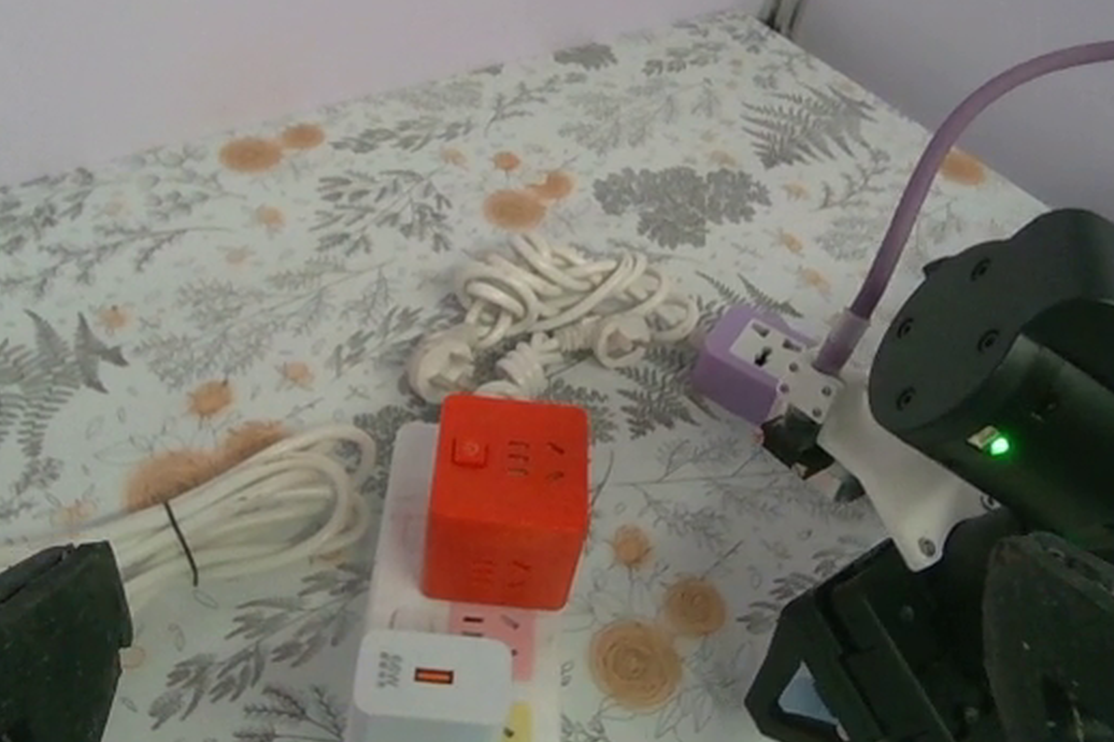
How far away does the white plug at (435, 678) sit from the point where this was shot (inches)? 11.8 inches
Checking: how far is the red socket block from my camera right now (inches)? 13.9 inches
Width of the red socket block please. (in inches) 2.3 inches
